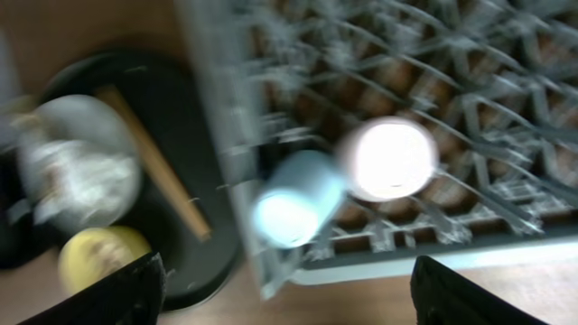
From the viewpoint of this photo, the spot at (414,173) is 20 cm away.
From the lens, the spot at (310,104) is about 32 cm away.
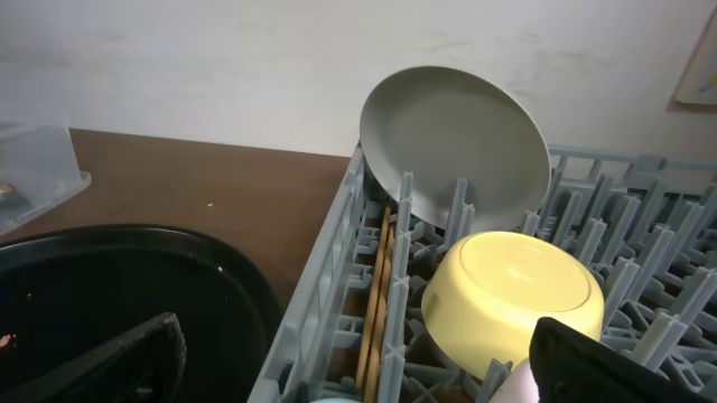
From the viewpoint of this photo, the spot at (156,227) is 39 cm away.
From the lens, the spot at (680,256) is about 39 cm away.
